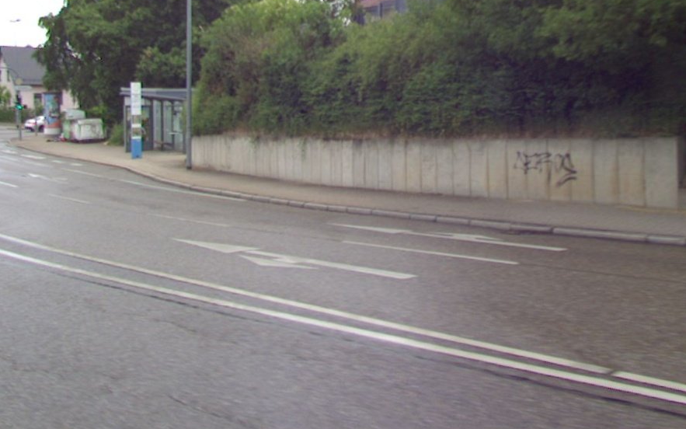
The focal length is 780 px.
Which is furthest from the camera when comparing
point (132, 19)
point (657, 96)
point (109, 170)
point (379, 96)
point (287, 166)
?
point (132, 19)

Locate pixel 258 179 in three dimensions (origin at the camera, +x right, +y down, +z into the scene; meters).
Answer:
(-2.62, -1.07, 24.02)

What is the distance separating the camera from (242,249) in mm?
10771

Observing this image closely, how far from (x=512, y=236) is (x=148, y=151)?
102 ft

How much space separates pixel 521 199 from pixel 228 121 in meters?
13.1

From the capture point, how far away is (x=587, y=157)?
14489mm

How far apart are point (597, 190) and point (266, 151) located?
1169 centimetres

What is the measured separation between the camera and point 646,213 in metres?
13.3

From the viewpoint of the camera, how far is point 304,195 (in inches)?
768

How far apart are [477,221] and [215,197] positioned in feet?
30.4

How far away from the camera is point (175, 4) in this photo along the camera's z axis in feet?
154

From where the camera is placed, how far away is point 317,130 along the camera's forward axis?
21.1 m

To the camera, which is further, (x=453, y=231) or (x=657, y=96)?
(x=657, y=96)

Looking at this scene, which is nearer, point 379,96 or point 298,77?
point 379,96

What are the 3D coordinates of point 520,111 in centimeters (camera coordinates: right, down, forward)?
(359, -201, 1547)

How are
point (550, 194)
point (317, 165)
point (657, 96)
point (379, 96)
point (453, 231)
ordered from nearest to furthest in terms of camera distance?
point (453, 231), point (657, 96), point (550, 194), point (379, 96), point (317, 165)

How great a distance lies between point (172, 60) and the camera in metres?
47.0

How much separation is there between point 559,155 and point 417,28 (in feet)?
18.5

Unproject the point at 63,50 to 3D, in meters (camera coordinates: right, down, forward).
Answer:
(-21.81, -12.36, 59.55)

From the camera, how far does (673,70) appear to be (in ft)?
44.9

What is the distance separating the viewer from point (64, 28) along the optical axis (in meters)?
57.9

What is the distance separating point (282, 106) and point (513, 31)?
31.6 feet

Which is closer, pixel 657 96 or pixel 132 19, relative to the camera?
pixel 657 96
